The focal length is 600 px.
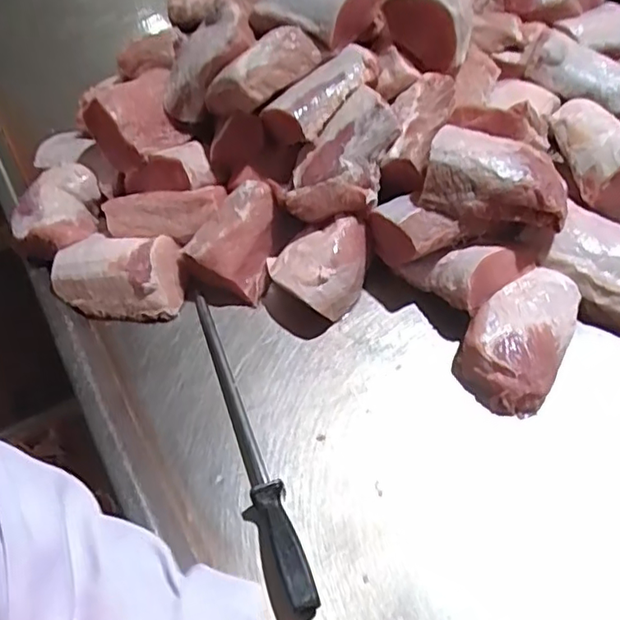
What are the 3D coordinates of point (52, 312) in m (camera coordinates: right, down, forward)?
(-0.325, 0.004, 0.751)

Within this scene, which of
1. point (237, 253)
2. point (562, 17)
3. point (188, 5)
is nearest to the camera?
point (237, 253)

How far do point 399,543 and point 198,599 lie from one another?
0.33 meters

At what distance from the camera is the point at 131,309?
761 mm

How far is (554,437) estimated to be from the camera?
65.1cm

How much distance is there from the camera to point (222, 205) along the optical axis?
79.1 centimetres

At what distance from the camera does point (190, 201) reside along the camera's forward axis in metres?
0.79

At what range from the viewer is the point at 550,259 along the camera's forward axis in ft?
2.40

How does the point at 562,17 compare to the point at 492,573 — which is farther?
the point at 562,17

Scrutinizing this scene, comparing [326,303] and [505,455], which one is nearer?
[505,455]

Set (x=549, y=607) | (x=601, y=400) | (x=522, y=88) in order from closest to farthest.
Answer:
(x=549, y=607) < (x=601, y=400) < (x=522, y=88)

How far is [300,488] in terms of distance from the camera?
2.051 ft

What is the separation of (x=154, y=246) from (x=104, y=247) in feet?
0.20

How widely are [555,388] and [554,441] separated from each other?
64 millimetres

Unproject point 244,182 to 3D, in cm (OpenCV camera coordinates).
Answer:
(-8.9, -17.5, 81.5)

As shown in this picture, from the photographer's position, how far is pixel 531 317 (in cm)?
68.6

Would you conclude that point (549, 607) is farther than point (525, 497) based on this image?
No

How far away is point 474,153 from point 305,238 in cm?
23.0

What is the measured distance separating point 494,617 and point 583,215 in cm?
48.0

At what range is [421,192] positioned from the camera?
2.422 ft

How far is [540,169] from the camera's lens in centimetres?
70.3

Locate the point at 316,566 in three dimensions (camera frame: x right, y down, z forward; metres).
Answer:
(0.007, 0.251, 0.582)

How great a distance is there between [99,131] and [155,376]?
1.271ft
